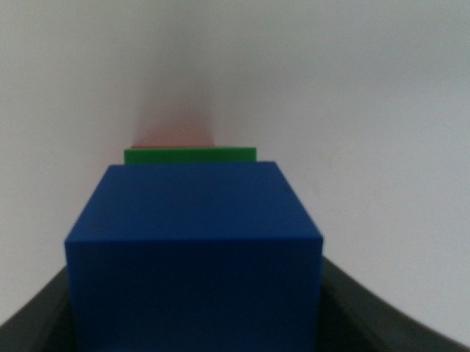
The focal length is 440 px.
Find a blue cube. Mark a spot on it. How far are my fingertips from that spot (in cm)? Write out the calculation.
Where the fingertips would meet: at (194, 284), depth ≈ 11.9 cm
Blue cube: at (193, 243), depth ≈ 9.0 cm
Ahead = object depth - fingertip depth = 9.0 - 11.9 = -2.9 cm
Right of the fingertips ≈ -0.1 cm
Down from the fingertips ≈ -1.5 cm
Distance = √(ahead² + right² + down²) = √((-2.9)² + (-0.1)² + (-1.5)²) = 3.3 cm
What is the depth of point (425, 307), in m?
0.275
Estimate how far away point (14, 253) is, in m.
0.263
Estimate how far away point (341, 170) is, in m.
0.266
